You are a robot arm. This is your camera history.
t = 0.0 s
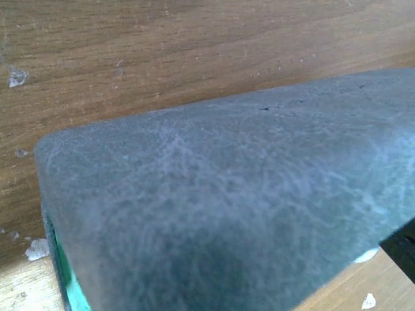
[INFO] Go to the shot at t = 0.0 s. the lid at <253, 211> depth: 3.0 cm
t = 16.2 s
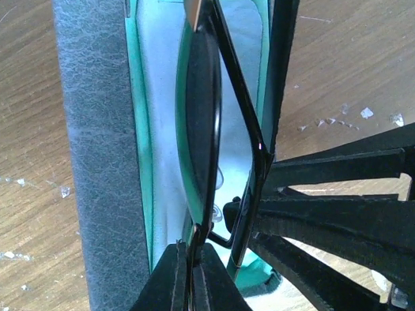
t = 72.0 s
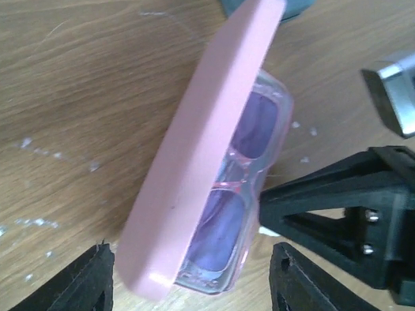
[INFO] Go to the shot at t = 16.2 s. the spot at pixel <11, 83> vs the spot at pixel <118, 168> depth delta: 6.6 cm
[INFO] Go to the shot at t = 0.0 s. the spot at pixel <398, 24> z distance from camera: 19.8 cm
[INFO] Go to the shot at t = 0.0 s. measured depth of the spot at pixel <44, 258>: 9.9 cm
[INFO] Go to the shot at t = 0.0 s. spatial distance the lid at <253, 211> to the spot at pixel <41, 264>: 9.6 cm
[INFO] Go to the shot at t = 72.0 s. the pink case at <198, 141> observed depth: 12.8 cm
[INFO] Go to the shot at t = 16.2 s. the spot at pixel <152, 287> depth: 6.6 cm
